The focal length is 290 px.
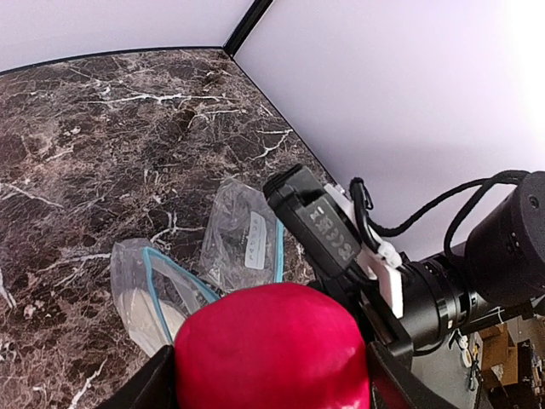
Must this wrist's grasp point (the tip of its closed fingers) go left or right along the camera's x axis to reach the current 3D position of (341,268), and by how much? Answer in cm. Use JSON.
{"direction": "right", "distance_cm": 3.4}

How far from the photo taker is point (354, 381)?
7.4 centimetres

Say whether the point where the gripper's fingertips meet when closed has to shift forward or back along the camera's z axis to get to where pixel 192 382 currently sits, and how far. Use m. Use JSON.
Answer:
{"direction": "back", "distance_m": 0.018}

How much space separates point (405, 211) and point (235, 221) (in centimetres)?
43.6

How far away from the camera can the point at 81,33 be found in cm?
39.5

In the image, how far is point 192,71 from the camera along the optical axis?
573 millimetres

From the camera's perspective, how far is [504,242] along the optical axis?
10.5 cm

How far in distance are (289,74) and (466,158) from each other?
1.557 feet

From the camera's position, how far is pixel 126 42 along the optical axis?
0.495 metres

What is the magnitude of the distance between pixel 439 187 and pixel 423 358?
387 mm

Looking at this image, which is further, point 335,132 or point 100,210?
point 335,132

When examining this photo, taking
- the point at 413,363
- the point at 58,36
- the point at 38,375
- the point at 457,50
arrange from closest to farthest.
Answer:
1. the point at 38,375
2. the point at 58,36
3. the point at 457,50
4. the point at 413,363

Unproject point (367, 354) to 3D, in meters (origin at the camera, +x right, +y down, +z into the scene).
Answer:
(0.036, 0.052, 0.089)

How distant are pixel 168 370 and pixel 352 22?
2.300 feet

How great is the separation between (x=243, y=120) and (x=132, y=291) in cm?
40.9

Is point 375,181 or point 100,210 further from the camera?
point 375,181

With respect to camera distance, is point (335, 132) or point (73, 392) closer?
point (73, 392)

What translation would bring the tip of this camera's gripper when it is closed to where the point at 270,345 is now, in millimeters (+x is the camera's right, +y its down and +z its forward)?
(-1, -14, -16)

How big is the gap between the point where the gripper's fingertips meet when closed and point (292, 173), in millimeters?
78

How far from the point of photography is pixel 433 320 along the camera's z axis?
5.73 inches

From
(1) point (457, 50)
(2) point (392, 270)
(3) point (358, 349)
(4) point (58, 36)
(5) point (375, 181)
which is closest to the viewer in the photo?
(3) point (358, 349)

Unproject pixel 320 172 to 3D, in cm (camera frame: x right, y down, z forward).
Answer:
(12.4, -7.4, 64.4)

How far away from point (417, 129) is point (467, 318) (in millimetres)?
519

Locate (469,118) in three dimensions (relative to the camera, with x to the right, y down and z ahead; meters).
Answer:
(0.421, -0.180, 0.481)

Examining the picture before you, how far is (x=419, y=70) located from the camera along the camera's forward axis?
510mm

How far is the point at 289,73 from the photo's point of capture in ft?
2.294

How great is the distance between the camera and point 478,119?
18.54 inches
